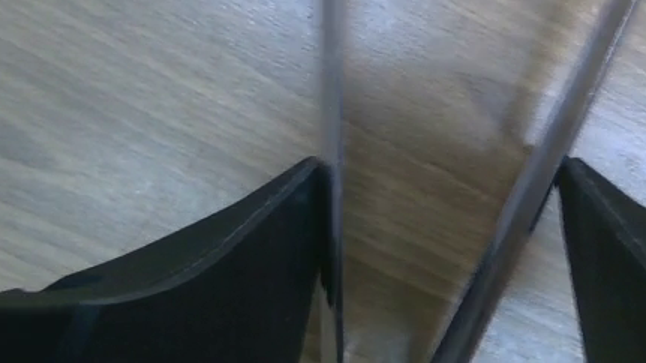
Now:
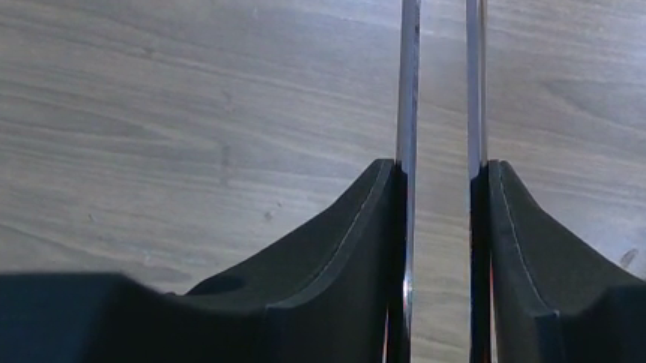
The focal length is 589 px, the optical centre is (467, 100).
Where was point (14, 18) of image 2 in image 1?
out of view
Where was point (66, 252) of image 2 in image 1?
out of view
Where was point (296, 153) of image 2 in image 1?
out of view
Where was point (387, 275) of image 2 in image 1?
on the gripper
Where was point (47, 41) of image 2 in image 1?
out of view
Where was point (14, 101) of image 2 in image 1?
out of view
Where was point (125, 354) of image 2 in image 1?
on the gripper
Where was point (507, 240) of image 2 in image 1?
on the gripper
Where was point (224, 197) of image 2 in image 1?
out of view
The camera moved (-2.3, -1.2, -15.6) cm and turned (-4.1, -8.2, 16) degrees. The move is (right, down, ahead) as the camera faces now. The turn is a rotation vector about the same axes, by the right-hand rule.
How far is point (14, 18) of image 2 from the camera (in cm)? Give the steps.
Match in image 1: out of view, so can't triangulate
Depth ≈ 30.8 cm
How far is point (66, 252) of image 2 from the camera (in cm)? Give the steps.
Match in image 1: out of view, so can't triangulate
Depth ≈ 31.9 cm
